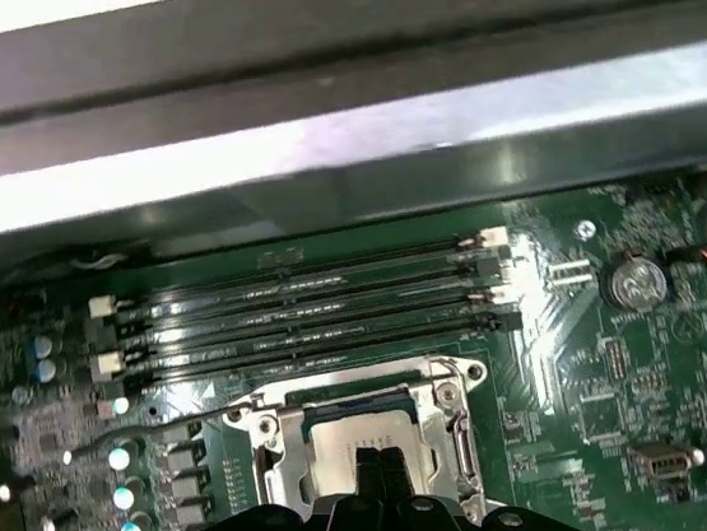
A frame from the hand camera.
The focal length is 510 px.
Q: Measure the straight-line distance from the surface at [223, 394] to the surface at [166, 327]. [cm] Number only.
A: 3.4
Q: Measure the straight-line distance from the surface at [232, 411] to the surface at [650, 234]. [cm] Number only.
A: 17.6
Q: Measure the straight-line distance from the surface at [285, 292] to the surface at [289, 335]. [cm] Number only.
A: 1.7
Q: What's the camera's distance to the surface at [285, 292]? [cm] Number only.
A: 19.5
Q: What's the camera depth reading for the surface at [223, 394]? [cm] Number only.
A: 19.5
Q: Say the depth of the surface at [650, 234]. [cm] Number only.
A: 19.8
